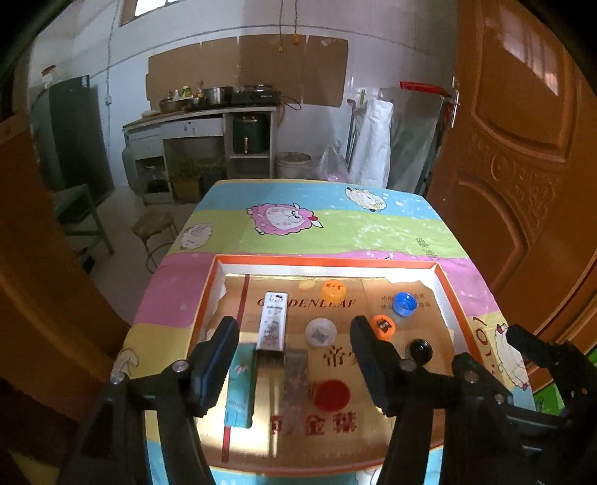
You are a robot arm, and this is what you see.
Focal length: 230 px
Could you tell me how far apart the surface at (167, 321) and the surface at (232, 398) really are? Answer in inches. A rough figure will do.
5 inches.

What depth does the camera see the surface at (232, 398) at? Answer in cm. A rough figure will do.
16 centimetres.

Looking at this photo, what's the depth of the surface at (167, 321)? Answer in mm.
226 millimetres.

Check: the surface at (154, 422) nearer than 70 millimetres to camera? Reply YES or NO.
NO.

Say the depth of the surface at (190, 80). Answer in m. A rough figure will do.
1.36 metres.

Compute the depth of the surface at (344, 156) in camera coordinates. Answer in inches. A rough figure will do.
71 inches.

